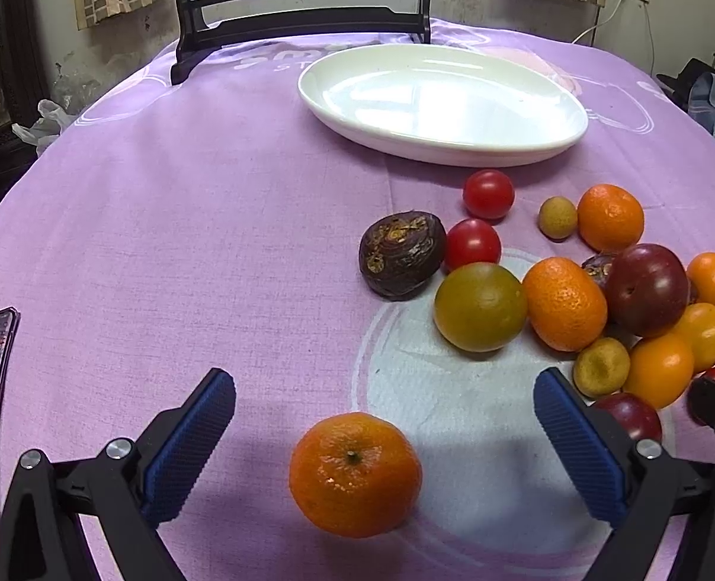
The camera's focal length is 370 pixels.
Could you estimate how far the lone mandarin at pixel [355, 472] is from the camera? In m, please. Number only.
0.098

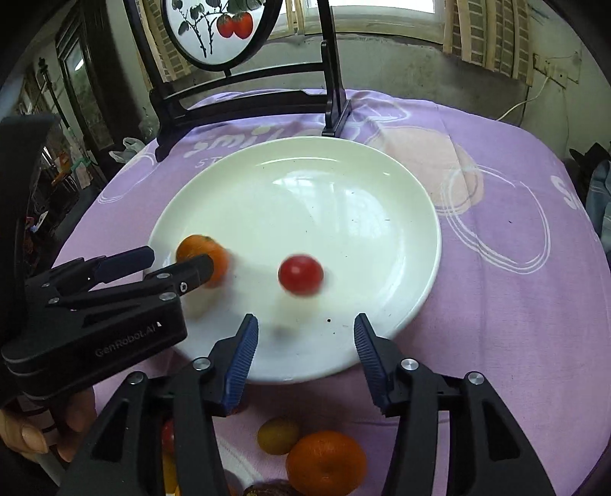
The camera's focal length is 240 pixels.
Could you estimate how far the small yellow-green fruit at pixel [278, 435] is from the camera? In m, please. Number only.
0.110

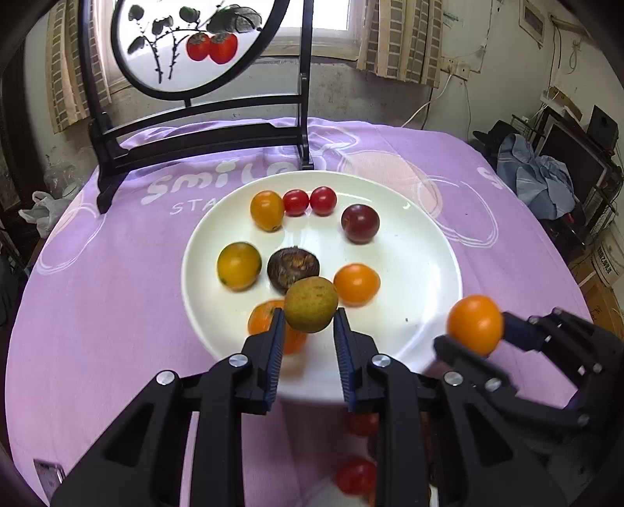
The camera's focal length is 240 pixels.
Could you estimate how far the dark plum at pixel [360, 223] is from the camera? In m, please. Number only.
0.231

